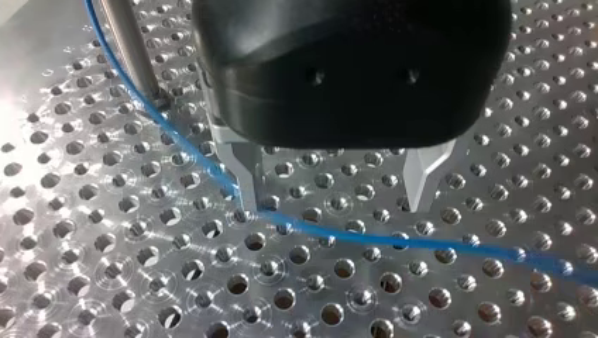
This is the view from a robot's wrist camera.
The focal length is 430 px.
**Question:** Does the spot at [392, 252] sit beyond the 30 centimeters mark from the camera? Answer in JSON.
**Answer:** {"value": false}

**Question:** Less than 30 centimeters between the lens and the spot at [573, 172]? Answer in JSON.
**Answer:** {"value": true}

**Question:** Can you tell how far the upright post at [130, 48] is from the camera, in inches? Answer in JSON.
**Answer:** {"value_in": 7.7}

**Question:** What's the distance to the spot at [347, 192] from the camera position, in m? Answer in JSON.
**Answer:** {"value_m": 0.202}

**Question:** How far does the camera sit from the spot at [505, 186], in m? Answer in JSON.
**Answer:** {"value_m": 0.208}

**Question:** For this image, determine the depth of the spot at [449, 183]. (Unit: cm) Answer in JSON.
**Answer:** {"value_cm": 20.9}

